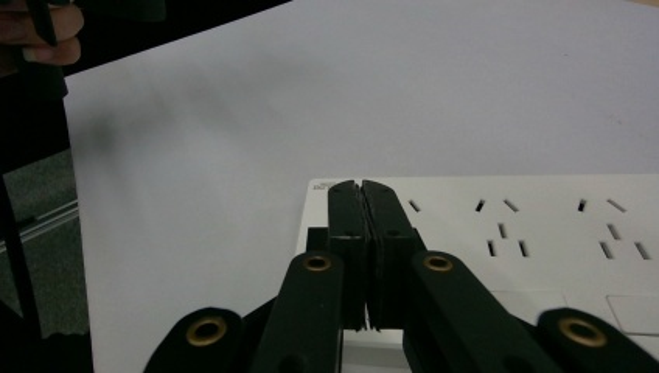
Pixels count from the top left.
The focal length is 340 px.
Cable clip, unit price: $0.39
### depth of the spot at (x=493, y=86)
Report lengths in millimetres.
~260 mm

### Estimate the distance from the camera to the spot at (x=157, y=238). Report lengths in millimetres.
~201 mm

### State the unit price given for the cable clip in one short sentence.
The cable clip costs $0.39 per unit.

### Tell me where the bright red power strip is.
The power strip is white, not red, and it is at the lower right.

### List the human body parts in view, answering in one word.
Fingers

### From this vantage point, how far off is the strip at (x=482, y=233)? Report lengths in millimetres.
~148 mm

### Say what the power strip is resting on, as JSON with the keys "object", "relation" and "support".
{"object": "power strip", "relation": "on", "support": "pale tabletop"}

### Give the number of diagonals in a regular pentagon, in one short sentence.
A regular pentagon has five diagonals.

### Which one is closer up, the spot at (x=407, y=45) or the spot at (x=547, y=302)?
the spot at (x=547, y=302)

